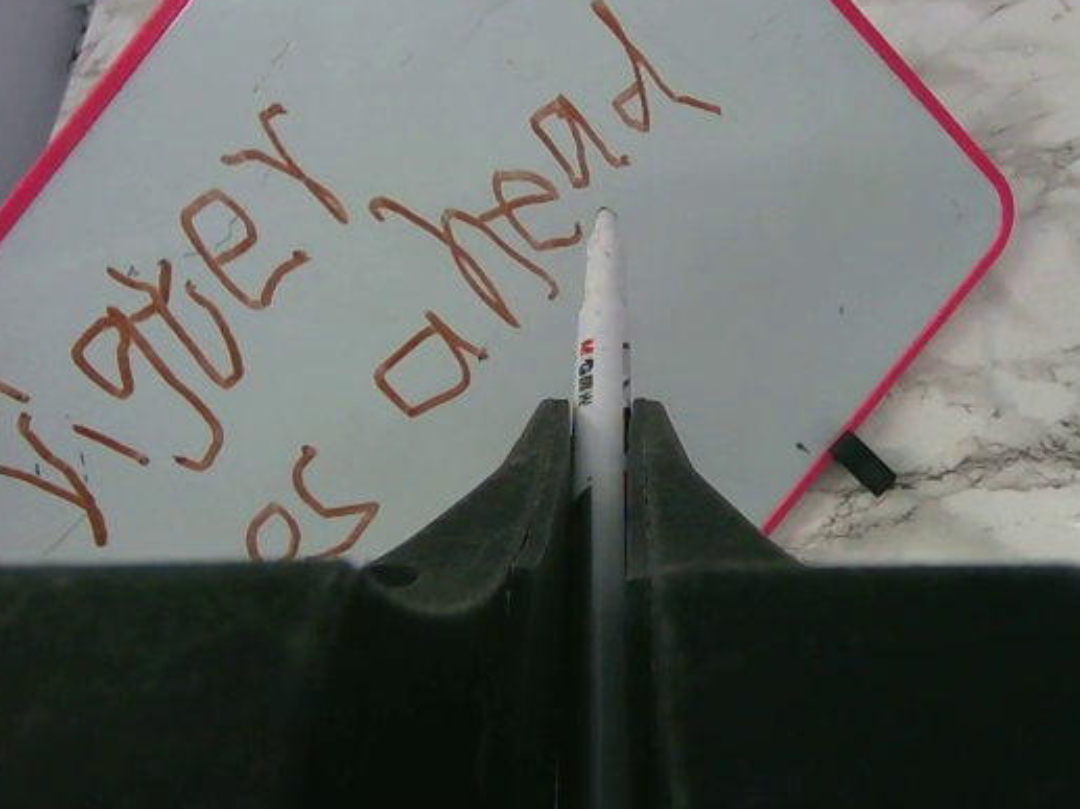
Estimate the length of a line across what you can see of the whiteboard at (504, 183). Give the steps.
Actual span ≈ 36.4 cm
Edge pixels: (24, 183), (1003, 183)
Span in pixels = 1003 - 24 = 979 px
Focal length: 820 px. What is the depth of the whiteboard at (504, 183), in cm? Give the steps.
Depth = focal length × actual span / span in pixels = 820 × 36.4 / 979 = 30.5 cm
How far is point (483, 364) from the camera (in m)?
0.309
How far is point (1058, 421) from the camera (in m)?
0.347
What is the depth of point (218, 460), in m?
0.291
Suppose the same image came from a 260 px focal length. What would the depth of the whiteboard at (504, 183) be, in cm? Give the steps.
Depth = focal length × actual span / span in pixels = 260 × 36.4 / 979 = 9.7 cm
